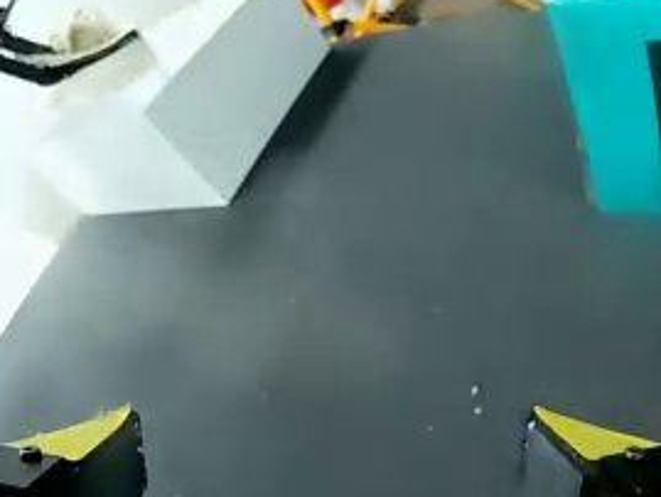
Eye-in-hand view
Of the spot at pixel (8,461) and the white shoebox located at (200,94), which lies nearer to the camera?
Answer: Of the spot at pixel (8,461) and the white shoebox located at (200,94), the camera is closer to the spot at pixel (8,461).
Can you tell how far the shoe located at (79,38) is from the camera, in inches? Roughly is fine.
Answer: Measured from the camera, the shoe located at (79,38) is 20 inches away.
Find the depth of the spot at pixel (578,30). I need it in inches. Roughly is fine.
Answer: The camera sees the spot at pixel (578,30) at a depth of 8 inches.
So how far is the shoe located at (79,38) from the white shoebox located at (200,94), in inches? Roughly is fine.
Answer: A string stretched from the shoe located at (79,38) to the white shoebox located at (200,94) would measure 7 inches.
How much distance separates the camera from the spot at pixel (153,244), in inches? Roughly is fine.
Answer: The range from the camera to the spot at pixel (153,244) is 24 inches.
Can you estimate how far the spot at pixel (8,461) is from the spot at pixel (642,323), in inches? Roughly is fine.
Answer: The distance of the spot at pixel (642,323) from the spot at pixel (8,461) is about 11 inches.
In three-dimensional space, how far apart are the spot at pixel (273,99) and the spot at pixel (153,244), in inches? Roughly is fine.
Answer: Going straight from the spot at pixel (273,99) to the spot at pixel (153,244) covers 9 inches.
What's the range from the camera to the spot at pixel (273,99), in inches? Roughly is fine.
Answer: The spot at pixel (273,99) is at a depth of 24 inches.
